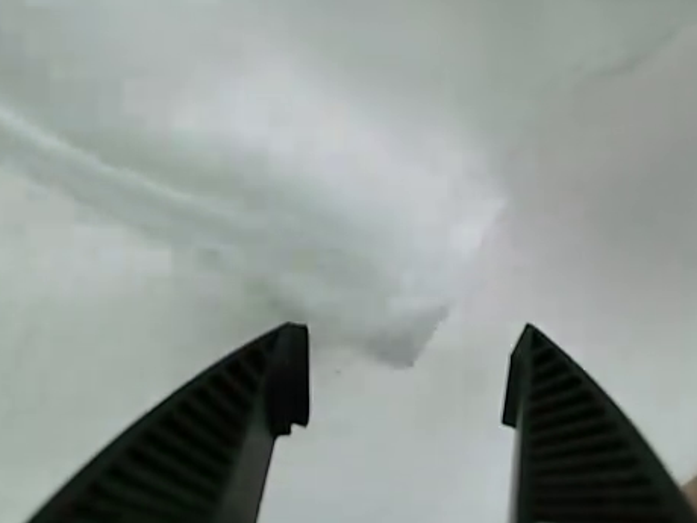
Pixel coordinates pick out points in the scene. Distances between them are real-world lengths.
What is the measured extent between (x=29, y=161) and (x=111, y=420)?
0.232ft

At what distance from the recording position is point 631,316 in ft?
0.595

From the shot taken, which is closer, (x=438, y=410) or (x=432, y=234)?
(x=432, y=234)

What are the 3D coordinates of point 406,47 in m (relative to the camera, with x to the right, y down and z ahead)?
(0.012, -0.044, 0.140)

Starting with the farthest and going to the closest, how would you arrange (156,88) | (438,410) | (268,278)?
(438,410) > (268,278) > (156,88)

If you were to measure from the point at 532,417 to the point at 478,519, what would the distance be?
0.127 m

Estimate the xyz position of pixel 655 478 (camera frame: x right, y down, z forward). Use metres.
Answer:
(0.039, 0.028, 0.089)

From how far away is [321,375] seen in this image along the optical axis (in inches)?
6.99

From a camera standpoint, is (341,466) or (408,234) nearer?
(408,234)

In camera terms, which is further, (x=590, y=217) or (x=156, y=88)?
(x=590, y=217)

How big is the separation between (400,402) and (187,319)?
6.2 centimetres

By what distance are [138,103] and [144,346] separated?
6.0 centimetres

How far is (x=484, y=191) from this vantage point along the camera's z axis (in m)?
0.157

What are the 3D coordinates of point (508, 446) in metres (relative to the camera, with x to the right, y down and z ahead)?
(0.046, 0.054, 0.200)

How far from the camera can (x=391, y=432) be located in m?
0.191

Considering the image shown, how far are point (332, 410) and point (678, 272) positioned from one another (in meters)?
0.096

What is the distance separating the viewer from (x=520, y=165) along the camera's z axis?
15.4 cm

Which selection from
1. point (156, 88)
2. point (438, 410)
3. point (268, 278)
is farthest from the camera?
point (438, 410)

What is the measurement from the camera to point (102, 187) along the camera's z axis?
0.146 m

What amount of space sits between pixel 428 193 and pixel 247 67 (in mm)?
48

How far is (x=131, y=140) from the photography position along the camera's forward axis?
14.1 centimetres

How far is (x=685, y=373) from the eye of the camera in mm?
195

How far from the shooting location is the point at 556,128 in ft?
0.495
